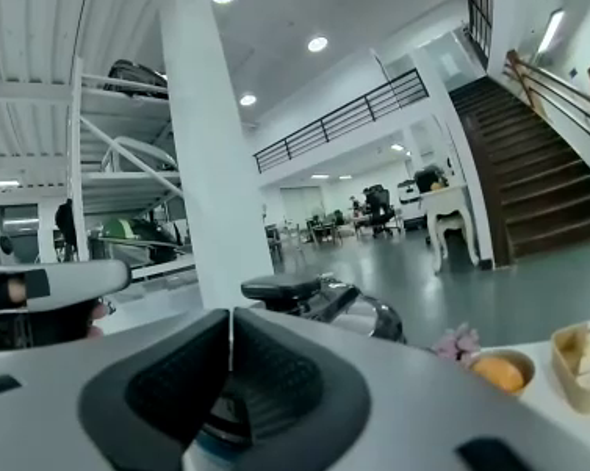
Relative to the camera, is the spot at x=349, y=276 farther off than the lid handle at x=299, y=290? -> yep
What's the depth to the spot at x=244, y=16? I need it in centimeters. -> 376.1 centimeters
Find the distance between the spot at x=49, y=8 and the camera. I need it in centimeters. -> 55.0 centimeters
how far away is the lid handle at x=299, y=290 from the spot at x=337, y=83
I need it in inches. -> 295.2 inches
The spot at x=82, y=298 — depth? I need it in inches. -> 4.3 inches
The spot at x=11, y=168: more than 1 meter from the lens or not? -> yep
